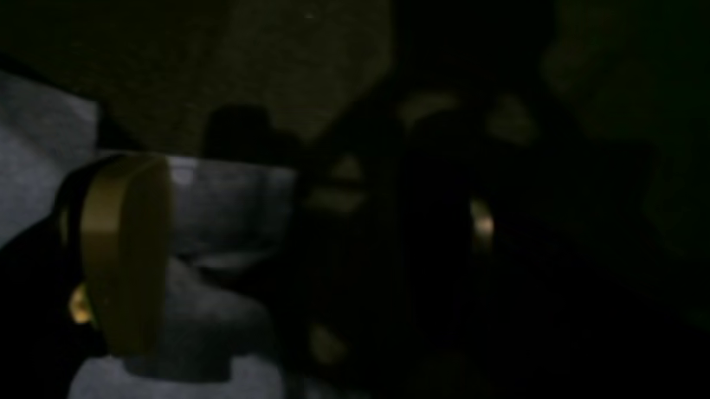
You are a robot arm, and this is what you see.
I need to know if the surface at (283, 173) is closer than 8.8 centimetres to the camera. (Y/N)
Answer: N
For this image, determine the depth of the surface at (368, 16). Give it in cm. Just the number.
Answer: 13.9
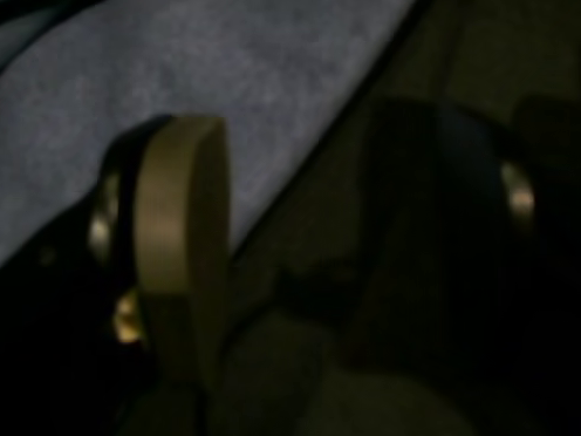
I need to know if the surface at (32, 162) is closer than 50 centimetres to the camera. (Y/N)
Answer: Y
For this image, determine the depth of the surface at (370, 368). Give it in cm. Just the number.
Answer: 19.7
